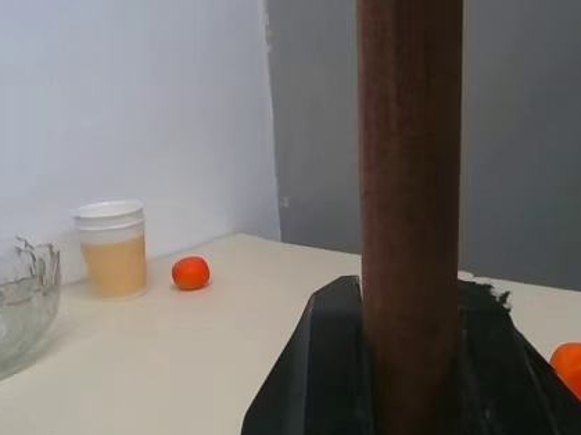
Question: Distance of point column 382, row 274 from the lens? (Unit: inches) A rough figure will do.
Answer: 3 inches.

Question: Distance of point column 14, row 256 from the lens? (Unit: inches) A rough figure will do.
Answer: 24 inches.

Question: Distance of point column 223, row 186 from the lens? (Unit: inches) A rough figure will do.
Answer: 35 inches.

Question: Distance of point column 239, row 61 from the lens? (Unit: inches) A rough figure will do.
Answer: 35 inches.

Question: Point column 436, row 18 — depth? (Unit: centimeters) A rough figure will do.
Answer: 6 centimeters.

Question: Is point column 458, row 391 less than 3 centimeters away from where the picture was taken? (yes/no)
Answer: No.

